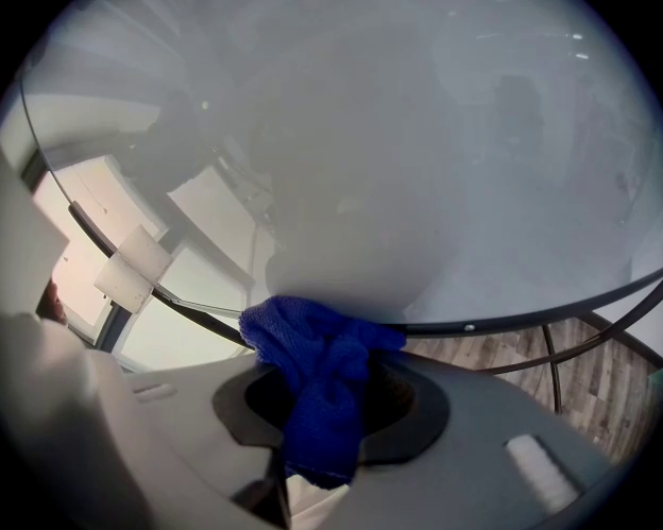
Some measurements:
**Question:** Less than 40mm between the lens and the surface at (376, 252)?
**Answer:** no

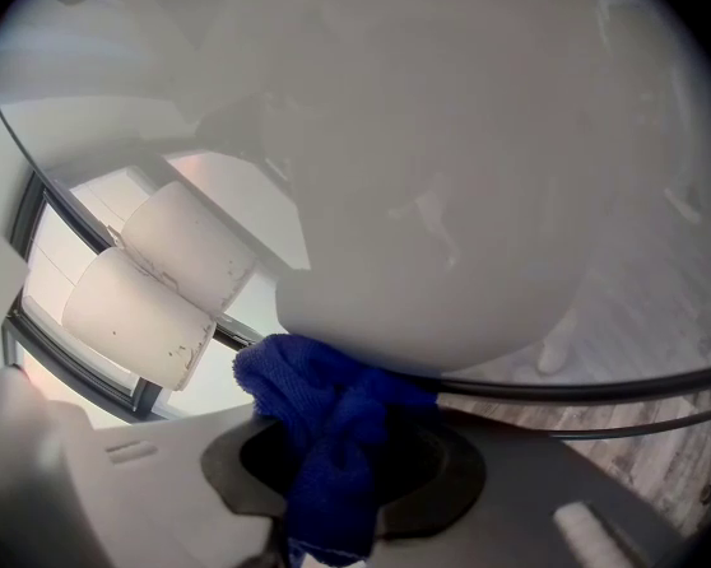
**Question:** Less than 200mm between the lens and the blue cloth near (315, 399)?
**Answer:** yes

